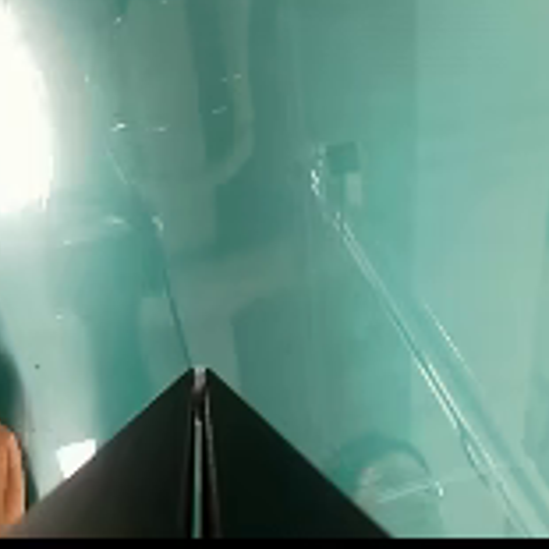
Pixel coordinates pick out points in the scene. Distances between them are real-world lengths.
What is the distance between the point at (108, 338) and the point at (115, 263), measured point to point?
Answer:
About 3 centimeters, straight-line.
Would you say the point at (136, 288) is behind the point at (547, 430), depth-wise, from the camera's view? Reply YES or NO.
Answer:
NO
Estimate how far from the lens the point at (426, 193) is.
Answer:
Maybe 32 centimeters.
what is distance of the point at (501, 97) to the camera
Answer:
Depth: 31 centimeters.
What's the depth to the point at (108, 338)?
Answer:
That's 33 centimeters.
